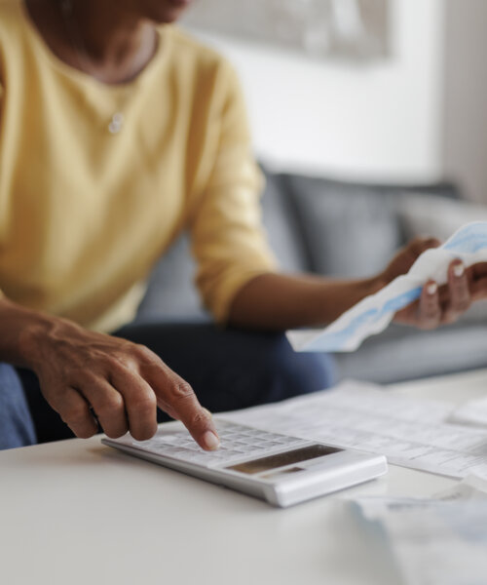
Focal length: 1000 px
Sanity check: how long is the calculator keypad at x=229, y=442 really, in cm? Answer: roughly 12 cm
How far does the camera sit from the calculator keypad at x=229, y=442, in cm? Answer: roughly 68 cm
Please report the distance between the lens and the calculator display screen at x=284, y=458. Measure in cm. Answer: roughly 63 cm
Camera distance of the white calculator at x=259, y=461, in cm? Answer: roughly 63 cm
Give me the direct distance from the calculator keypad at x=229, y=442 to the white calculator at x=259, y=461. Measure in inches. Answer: roughly 2 in
